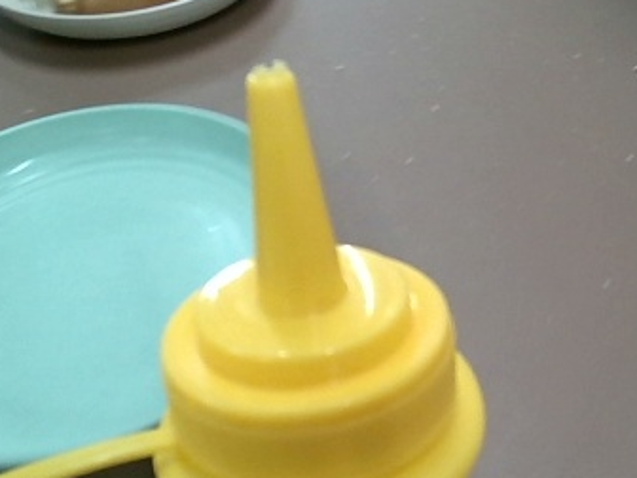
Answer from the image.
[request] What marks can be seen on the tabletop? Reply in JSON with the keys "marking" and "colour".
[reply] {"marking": "small scattered flecks", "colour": "whitish"}
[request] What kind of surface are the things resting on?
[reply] They are on a plain, brownish-grey tabletop.
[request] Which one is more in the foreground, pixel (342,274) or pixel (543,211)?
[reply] Pixel (342,274)
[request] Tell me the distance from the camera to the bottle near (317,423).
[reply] Approximately 9.1 centimetres
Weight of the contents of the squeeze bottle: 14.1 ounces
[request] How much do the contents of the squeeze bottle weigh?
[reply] The contents of the squeeze bottle weigh 14.1 ounces.
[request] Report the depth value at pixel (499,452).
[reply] Approximately 25.4 centimetres
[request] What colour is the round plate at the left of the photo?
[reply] Light teal
